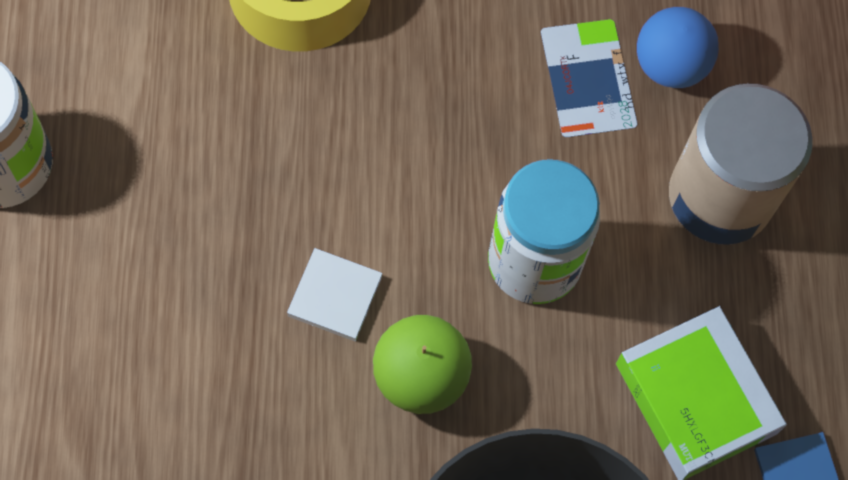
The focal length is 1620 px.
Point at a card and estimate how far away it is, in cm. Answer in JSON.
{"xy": [588, 78], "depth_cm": 115.4}
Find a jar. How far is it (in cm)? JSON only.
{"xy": [543, 231], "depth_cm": 99.4}
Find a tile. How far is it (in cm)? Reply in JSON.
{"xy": [334, 294], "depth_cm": 108.5}
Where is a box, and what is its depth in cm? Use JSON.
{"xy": [700, 393], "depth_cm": 104.9}
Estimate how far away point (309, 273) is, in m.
1.09
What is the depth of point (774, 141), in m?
1.02
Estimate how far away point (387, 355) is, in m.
1.03
